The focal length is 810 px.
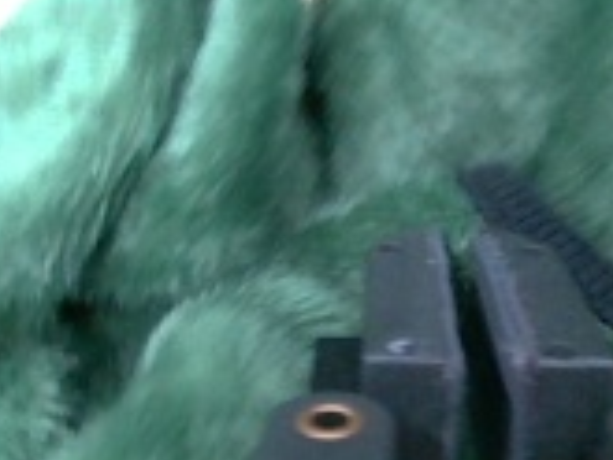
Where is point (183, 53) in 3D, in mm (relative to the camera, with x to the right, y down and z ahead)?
(-16, -23, 106)

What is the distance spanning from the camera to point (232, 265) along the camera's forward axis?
0.339 feet

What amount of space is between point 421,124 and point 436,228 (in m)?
0.026

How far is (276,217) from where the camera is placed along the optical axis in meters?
0.098

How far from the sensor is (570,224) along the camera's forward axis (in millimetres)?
100

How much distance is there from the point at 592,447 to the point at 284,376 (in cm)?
3.2

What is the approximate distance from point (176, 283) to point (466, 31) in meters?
0.053

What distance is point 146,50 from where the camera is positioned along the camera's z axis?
105mm

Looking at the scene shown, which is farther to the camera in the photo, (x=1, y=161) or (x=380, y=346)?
(x=1, y=161)

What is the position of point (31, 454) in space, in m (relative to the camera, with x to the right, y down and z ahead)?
(-0.035, 0.029, 0.108)

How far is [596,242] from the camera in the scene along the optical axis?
0.102 metres

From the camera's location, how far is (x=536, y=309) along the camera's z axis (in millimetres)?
75

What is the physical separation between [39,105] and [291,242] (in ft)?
0.132

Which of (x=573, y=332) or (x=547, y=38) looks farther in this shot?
(x=547, y=38)

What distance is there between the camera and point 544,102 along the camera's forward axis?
4.39 inches

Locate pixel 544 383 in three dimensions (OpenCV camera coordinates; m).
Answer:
(0.020, 0.013, 0.068)

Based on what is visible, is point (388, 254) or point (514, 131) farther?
point (514, 131)

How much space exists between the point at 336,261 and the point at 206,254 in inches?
0.85

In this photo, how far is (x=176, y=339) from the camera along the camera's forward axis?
0.087 m

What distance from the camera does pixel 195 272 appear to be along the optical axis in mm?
108
